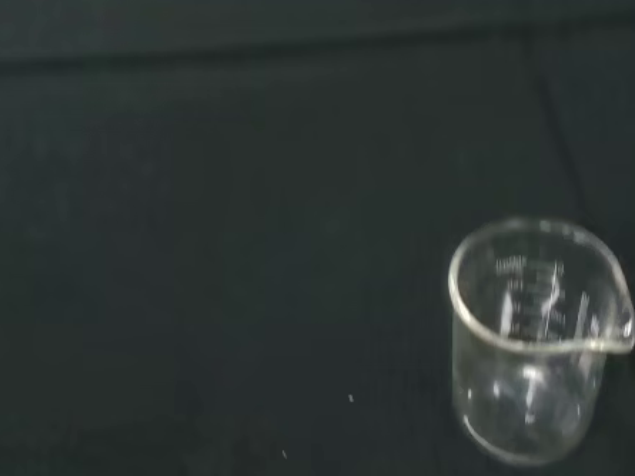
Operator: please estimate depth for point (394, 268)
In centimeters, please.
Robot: 45.8 centimeters
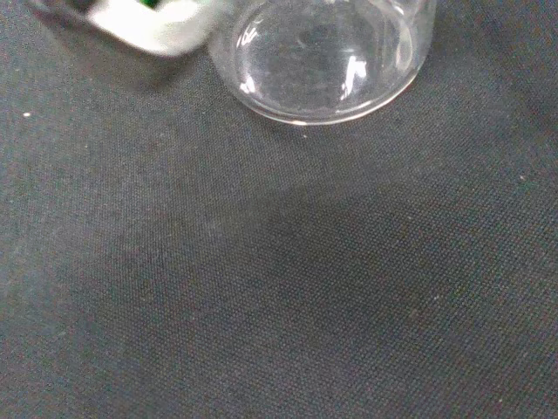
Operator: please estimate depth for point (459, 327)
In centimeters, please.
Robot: 11.7 centimeters
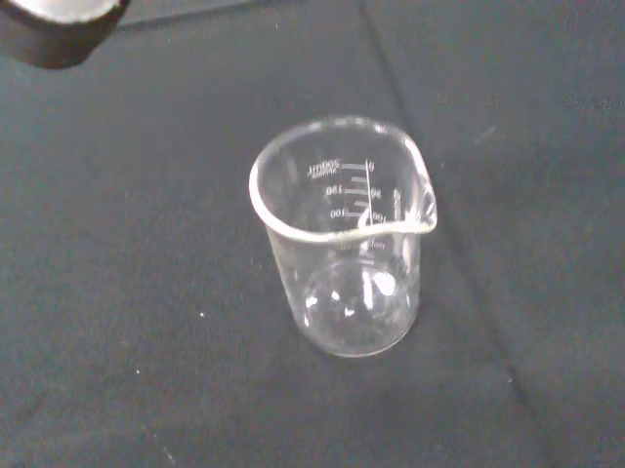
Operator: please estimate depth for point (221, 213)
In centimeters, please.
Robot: 34.4 centimeters
